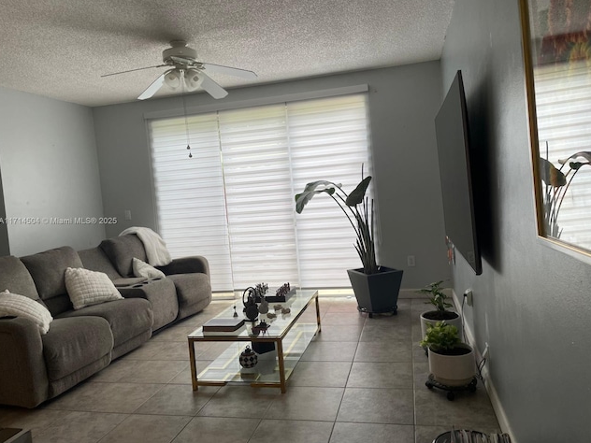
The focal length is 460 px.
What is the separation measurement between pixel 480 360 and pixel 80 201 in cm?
473

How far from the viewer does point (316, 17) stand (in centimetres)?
334

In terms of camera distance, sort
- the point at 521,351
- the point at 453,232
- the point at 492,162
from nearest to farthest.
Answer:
1. the point at 521,351
2. the point at 492,162
3. the point at 453,232

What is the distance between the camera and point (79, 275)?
3941mm

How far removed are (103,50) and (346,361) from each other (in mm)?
3054

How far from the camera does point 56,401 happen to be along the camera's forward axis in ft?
9.83

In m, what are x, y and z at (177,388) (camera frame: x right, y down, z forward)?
(-0.78, 1.10, 3.05)

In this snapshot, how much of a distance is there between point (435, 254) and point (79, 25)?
3.89 m

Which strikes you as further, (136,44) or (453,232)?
(136,44)

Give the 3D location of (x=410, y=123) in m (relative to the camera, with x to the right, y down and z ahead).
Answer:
(1.24, -1.05, 4.99)

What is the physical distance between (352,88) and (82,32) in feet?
9.04

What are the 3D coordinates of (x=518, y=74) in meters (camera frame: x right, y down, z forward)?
(0.73, -0.48, 1.52)

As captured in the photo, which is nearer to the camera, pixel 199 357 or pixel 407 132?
pixel 199 357

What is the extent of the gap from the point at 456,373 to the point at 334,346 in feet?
4.10

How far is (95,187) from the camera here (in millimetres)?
5845

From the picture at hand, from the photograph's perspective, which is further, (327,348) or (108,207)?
(108,207)

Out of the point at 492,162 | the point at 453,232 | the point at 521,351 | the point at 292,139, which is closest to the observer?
the point at 521,351

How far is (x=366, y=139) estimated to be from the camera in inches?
201

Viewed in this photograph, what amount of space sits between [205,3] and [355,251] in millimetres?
3088

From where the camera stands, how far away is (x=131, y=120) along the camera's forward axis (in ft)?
18.9

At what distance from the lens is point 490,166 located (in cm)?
217

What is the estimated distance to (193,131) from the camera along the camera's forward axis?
5565 mm

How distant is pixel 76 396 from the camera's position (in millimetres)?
3052
